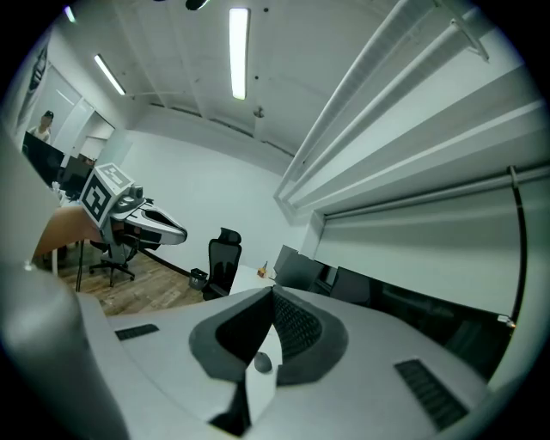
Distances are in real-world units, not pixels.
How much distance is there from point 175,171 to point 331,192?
2759 millimetres

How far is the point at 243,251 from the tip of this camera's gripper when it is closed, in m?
2.209

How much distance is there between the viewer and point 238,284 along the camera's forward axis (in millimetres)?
1081

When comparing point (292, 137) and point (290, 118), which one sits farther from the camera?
point (292, 137)

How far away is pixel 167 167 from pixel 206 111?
4.799 feet

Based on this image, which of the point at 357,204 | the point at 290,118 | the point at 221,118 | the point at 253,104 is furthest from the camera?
the point at 221,118

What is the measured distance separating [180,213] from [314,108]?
2838 millimetres

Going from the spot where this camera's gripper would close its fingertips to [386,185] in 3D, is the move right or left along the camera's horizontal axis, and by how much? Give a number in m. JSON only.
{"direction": "right", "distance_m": 0.720}

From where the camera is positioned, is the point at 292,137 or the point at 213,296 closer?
the point at 213,296

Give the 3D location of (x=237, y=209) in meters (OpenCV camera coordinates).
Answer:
(-0.661, -0.230, 2.247)

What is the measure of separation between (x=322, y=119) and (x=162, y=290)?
253.1 centimetres

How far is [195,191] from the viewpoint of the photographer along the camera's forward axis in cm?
214.0

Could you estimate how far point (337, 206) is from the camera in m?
1.282

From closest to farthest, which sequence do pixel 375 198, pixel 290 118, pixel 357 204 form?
pixel 375 198 → pixel 357 204 → pixel 290 118

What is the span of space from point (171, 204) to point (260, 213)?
1707 millimetres

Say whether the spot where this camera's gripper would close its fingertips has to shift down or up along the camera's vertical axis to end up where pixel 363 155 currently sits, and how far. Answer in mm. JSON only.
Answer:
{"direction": "up", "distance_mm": 548}

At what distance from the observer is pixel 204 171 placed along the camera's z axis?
2.199m

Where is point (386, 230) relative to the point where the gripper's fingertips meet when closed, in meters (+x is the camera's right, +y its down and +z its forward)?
(0.799, 0.008, 0.651)

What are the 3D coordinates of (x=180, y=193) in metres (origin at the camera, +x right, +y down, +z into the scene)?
(-1.749, -0.530, 2.084)

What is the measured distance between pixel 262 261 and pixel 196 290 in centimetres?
121.3

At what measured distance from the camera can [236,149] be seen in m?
2.371

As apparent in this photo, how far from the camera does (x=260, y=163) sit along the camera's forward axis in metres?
2.424

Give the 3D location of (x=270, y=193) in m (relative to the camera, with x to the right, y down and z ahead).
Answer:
(-0.086, -0.530, 2.379)

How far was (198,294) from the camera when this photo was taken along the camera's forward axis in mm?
1682

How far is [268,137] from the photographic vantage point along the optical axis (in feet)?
8.317

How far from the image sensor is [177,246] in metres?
2.018

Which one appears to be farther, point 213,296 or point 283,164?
point 283,164
